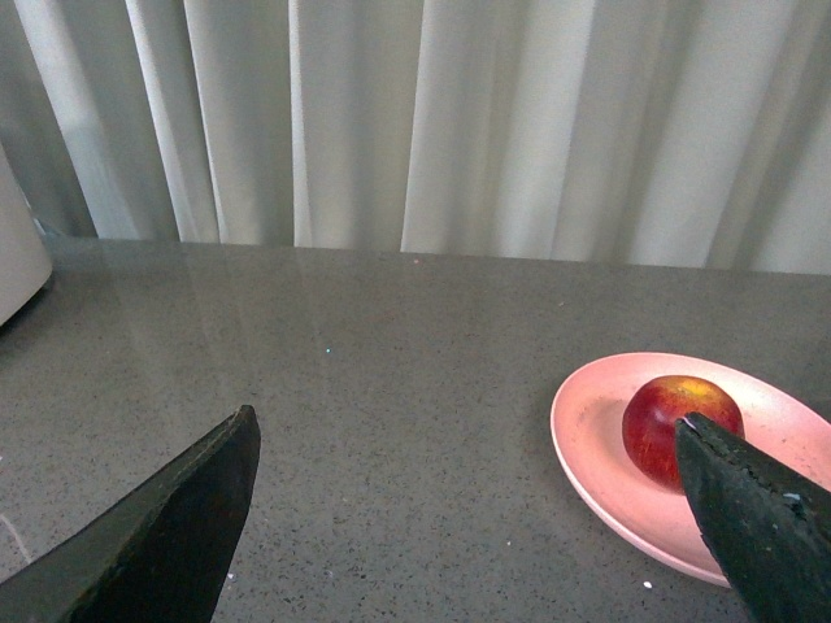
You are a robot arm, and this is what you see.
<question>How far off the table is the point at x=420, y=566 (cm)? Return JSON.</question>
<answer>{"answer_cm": 0.0}</answer>
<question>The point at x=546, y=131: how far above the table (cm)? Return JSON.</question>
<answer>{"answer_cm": 17.5}</answer>
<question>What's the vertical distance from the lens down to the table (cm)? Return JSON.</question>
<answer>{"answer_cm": 30.7}</answer>
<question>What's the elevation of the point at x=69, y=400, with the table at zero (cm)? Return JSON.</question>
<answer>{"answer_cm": 0.0}</answer>
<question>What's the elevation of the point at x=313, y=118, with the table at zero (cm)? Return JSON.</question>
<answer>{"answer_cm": 18.8}</answer>
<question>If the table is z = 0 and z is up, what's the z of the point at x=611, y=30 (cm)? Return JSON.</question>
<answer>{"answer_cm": 28.4}</answer>
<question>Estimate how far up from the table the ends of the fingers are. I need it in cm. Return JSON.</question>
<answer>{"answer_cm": 23.6}</answer>
